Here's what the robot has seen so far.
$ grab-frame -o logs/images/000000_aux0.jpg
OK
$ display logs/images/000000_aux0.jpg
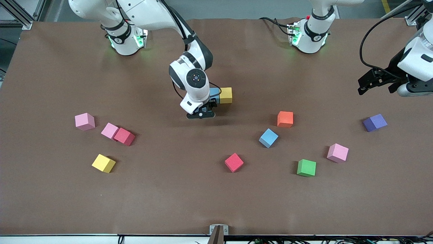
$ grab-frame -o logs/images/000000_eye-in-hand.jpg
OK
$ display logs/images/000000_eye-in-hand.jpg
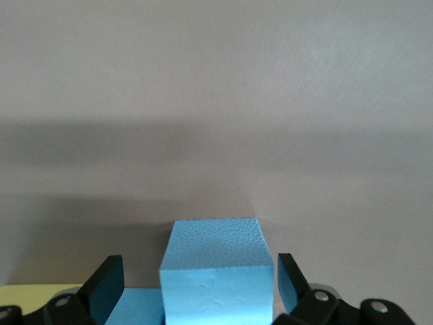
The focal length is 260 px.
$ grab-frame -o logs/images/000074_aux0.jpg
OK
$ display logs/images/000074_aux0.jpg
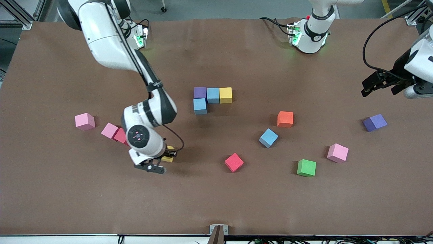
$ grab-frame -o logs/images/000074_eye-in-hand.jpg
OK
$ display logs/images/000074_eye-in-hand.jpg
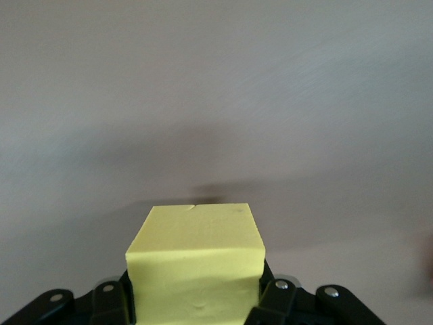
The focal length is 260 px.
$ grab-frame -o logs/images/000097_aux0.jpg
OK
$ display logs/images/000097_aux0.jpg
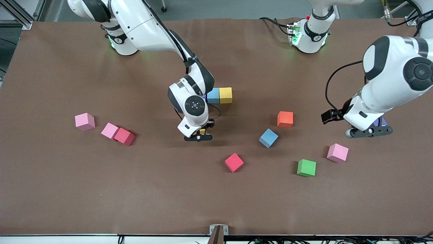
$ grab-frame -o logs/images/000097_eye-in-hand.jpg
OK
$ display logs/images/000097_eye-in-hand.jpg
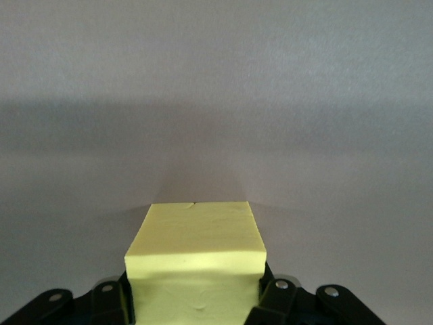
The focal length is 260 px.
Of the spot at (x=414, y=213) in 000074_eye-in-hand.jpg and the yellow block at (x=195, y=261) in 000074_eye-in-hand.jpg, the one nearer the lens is the yellow block at (x=195, y=261) in 000074_eye-in-hand.jpg.
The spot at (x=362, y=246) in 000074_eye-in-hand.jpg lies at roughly 221 millimeters from the camera.
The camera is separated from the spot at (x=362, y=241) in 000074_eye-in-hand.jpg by 220 millimeters.
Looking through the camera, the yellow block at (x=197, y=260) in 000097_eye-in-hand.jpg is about 112 millimeters away.
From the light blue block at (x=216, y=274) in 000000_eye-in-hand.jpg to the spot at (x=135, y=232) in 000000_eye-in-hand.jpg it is 88 millimeters.
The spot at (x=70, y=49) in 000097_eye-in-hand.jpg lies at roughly 144 millimeters from the camera.
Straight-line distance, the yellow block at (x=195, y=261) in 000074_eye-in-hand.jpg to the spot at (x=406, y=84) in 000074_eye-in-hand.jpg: 204 millimeters.
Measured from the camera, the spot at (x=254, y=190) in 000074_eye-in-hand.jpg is 210 millimeters away.
